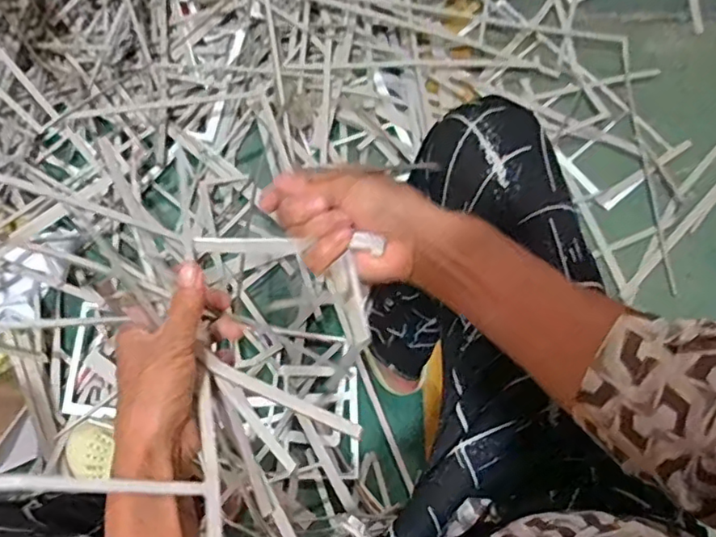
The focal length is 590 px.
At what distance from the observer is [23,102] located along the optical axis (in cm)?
94.7

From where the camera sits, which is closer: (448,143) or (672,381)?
(672,381)

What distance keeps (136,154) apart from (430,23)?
53.2 cm

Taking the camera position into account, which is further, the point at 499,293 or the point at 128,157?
the point at 128,157

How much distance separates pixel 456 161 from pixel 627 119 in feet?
2.304

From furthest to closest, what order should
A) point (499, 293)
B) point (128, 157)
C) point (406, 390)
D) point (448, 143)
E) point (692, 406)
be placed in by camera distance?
1. point (128, 157)
2. point (406, 390)
3. point (448, 143)
4. point (499, 293)
5. point (692, 406)

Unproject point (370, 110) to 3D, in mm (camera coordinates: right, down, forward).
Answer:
(14, -248, 1015)

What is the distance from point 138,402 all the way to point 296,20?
84.3 cm

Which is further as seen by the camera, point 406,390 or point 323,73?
point 323,73

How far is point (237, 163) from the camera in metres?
0.972

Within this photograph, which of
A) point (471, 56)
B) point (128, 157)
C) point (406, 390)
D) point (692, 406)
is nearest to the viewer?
point (692, 406)

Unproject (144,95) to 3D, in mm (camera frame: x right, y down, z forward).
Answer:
(-348, -271, 978)

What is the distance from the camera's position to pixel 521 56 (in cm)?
109.1

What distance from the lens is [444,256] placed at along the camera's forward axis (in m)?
0.391

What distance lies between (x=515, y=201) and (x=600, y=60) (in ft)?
2.474

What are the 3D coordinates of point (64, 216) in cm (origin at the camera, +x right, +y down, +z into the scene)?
(-46.2, -7.8, 91.3)

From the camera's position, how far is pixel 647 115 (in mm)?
1104

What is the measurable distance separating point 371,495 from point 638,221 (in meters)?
0.609

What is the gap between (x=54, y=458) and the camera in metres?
0.761

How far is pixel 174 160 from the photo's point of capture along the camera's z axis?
3.136 ft

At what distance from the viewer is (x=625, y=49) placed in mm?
1090

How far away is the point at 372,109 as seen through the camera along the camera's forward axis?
101.7 cm

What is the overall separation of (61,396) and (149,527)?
1.925ft
